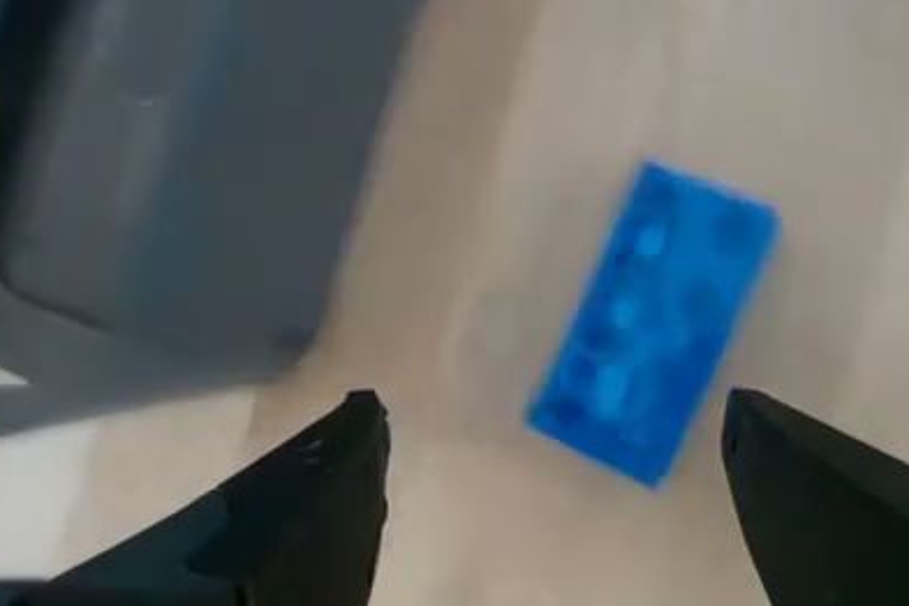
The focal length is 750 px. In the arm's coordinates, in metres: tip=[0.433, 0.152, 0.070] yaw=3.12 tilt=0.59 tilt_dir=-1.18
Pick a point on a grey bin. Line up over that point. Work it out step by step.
Grey bin: pixel (163, 116)
Spot straight below the gripper: (603, 442)
Gap right in the image ≈ -0.128 m
Gap up in the image ≈ 0.095 m
Image right, in the arm's axes = (cos(yaw), sin(yaw)) = (cos(3.12), sin(3.12)) = (-1.000, 0.022)
Image up, in the arm's axes = (-sin(yaw), cos(yaw)) = (-0.022, -1.000)
Move = gap right · image right + gap up · image up = -0.128 · (-1.000, 0.022) + 0.095 · (-0.022, -1.000) = (0.126, -0.098) m
New position = tip + move = (0.433, 0.152) + (0.126, -0.098) = (0.559, 0.054) m
Distance to move = √(0.126² + (-0.098)²) = 0.160 m
Lined up before moving (within 0.02 m)? 0.160 ≥ 0.02, so no
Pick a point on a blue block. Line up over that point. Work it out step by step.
Blue block: pixel (655, 320)
Spot straight below the gripper: (603, 442)
Gap right in the image ≈ 0.011 m
Gap up in the image ≈ 0.024 m
Image right, in the arm's axes = (cos(yaw), sin(yaw)) = (cos(3.12), sin(3.12)) = (-1.000, 0.022)
Image up, in the arm's axes = (-sin(yaw), cos(yaw)) = (-0.022, -1.000)
Move = gap right · image right + gap up · image up = 0.011 · (-1.000, 0.022) + 0.024 · (-0.022, -1.000) = (-0.012, -0.024) m
New position = tip + move = (0.433, 0.152) + (-0.012, -0.024) = (0.421, 0.128) m
Distance to move = √((-0.012)² + (-0.024)²) = 0.027 m
Lined up before moving (within 0.02 m)? 0.027 ≥ 0.02, so no
